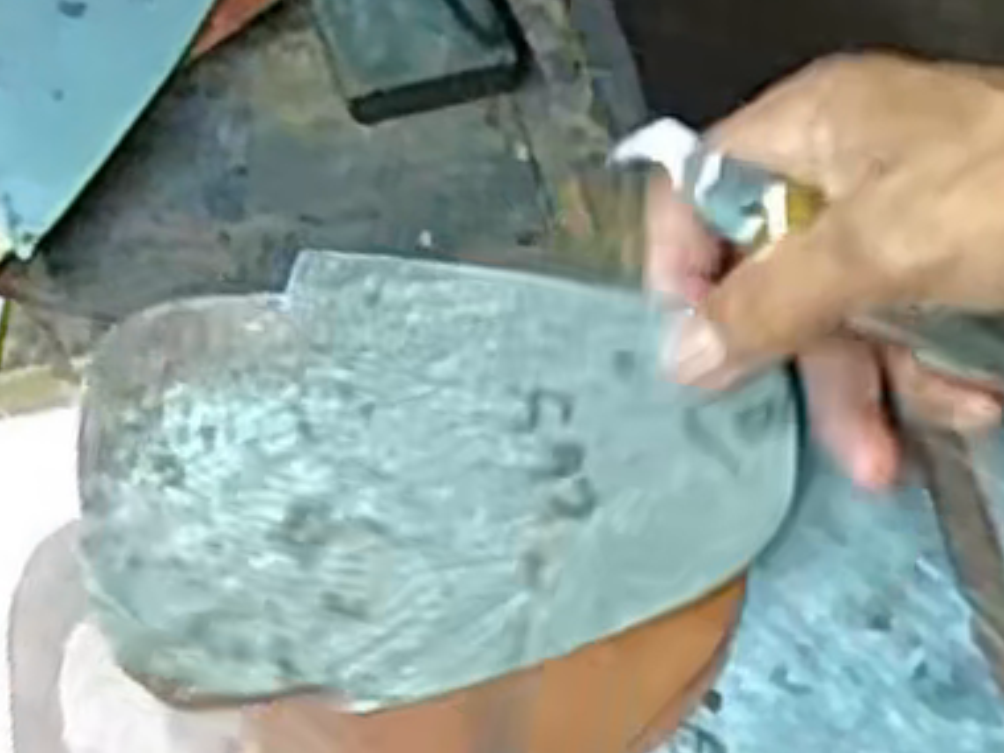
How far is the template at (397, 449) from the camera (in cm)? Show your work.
Edges: (76, 472), (796, 490)
Physical size ≈ 16.5 cm
Size in pixels = sqrt((796 - 76)^2 + (490 - 472)^2) = 720 px
Focal length ≈ 1750 px
Distance from the camera = focal length * physical size / size in pixels = 1750 * 16.5 / 720 = 40.1 cm
